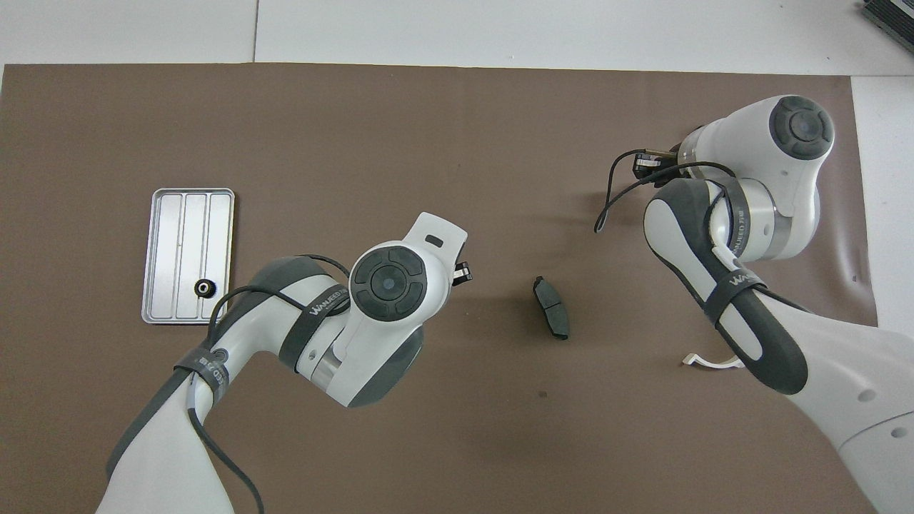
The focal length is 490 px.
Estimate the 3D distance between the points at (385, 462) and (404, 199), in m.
0.458
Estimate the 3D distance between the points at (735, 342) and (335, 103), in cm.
76.7
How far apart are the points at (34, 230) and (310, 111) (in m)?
0.541
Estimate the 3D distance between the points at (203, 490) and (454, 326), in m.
0.536
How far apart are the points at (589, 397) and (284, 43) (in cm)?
86.3
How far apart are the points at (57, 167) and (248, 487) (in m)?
0.675
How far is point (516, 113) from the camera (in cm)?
92.4
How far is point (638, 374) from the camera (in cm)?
85.5
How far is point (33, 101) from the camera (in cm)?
92.7
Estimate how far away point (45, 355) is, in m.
0.850
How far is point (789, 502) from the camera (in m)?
0.825
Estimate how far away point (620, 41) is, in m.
0.945
